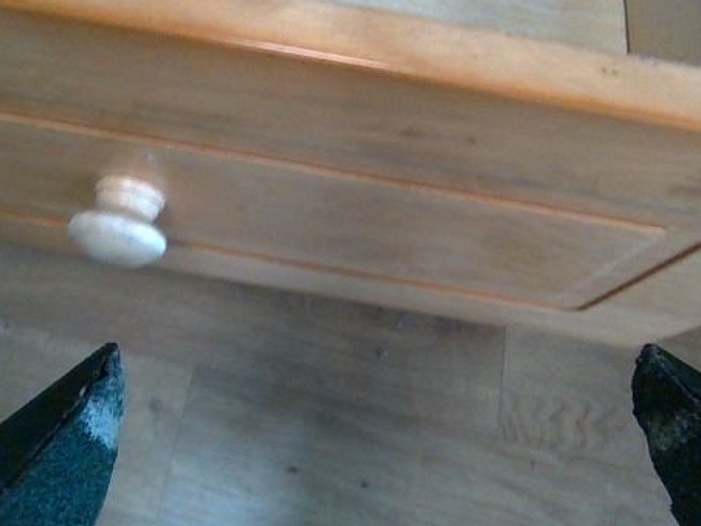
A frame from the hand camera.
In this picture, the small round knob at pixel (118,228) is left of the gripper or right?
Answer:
Left for the small round knob at pixel (118,228).
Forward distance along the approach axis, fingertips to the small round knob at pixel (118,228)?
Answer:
Still 5.6 centimetres.
